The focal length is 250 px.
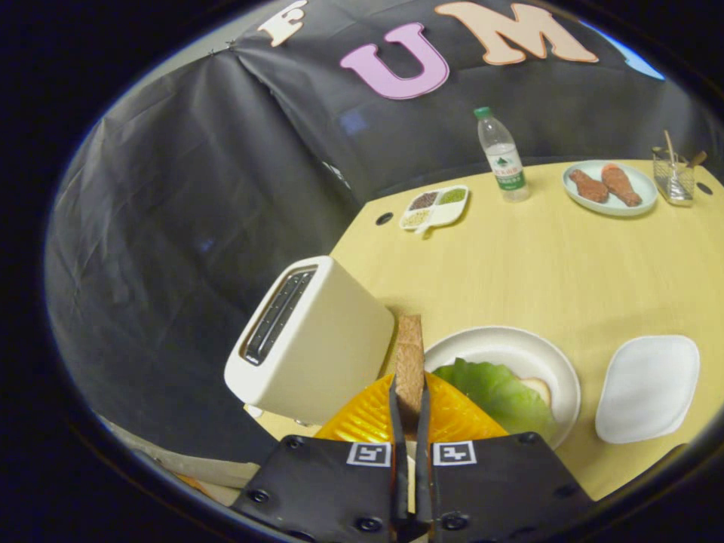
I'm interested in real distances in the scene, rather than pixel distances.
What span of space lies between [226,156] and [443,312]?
829mm

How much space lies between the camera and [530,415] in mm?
150

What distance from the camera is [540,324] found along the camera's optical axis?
0.238m

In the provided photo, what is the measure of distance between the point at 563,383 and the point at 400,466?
0.710ft

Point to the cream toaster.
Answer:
(312, 339)

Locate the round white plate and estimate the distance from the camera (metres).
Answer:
[519,354], 0.218 metres

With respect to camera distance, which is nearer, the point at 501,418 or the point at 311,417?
the point at 501,418

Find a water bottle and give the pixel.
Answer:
(502, 154)

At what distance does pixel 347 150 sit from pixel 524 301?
77.6 cm

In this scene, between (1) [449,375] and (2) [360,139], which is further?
(2) [360,139]

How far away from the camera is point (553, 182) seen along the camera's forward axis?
1.277ft

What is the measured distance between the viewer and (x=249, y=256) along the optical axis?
0.755m

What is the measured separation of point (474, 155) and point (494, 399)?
73.0 cm

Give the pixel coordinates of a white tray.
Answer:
(648,388)

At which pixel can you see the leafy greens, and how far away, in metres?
[497, 392], 0.187 metres

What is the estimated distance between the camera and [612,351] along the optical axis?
0.495ft

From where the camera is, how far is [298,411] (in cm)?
22.2

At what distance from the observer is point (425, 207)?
0.556 metres

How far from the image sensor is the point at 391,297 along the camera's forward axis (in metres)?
0.424

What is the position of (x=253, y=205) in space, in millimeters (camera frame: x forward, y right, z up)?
(747, -372, 249)

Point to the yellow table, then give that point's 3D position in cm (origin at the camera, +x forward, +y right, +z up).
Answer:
(565, 264), at (27.0, 29.0, 1.6)

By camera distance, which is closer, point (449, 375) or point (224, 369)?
point (449, 375)

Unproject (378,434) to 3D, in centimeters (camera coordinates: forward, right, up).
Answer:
(7.6, 0.2, -7.2)
